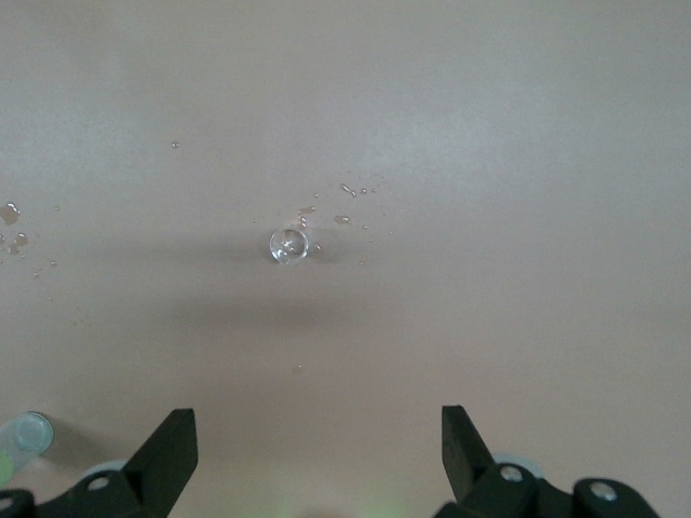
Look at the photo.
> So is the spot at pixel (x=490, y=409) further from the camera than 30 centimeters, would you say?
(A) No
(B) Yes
(B)
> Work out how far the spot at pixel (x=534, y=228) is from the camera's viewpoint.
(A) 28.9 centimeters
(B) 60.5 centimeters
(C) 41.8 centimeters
(B)
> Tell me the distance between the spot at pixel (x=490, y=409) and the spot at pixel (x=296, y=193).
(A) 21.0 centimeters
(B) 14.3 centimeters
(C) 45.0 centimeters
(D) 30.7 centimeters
(C)
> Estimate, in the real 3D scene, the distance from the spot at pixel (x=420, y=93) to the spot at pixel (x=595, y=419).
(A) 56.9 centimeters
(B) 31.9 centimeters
(A)
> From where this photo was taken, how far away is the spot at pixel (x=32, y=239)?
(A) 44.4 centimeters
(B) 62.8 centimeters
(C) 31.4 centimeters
(B)
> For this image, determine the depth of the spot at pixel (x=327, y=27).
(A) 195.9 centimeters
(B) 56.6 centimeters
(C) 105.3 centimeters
(B)
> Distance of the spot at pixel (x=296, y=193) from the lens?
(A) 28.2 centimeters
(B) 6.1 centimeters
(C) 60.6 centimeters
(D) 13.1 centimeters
(C)
